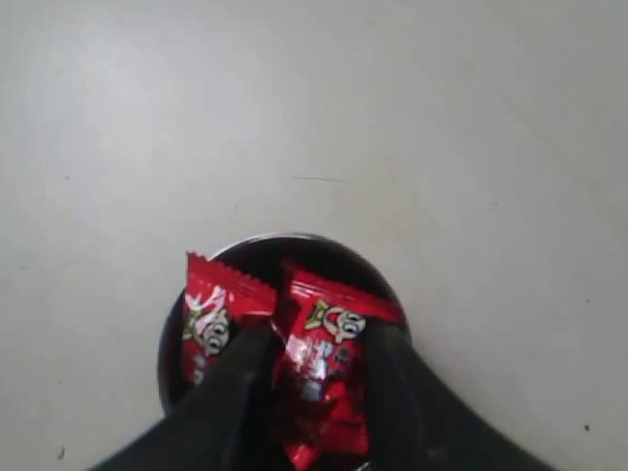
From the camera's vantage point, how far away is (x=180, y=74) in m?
0.254

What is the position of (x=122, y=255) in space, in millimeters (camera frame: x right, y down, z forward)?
(-82, 8, 232)

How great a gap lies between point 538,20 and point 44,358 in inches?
10.34

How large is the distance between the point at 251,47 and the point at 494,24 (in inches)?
4.51

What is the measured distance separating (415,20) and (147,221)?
0.155 meters

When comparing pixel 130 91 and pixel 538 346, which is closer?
pixel 538 346

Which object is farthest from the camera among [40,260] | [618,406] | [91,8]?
[91,8]

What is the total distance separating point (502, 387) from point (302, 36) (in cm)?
17.9

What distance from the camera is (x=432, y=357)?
8.37 inches

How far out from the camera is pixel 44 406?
0.218m

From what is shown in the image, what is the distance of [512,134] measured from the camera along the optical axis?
0.235 m

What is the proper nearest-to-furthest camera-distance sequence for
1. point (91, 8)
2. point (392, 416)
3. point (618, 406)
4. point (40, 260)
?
point (392, 416) < point (618, 406) < point (40, 260) < point (91, 8)

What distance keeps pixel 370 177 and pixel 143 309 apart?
4.37 inches

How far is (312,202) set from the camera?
0.232 meters

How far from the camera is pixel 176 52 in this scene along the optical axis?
257 mm

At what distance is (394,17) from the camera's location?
0.254 metres

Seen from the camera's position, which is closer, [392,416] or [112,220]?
[392,416]

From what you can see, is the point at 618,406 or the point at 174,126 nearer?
the point at 618,406

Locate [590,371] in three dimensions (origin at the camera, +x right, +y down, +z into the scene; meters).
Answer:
(0.106, 0.052, 0.207)

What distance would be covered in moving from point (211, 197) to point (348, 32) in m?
0.102

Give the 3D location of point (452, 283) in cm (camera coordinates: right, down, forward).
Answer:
(5.7, 2.0, 22.0)

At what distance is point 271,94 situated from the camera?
0.248 metres

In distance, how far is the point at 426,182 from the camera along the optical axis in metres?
0.232
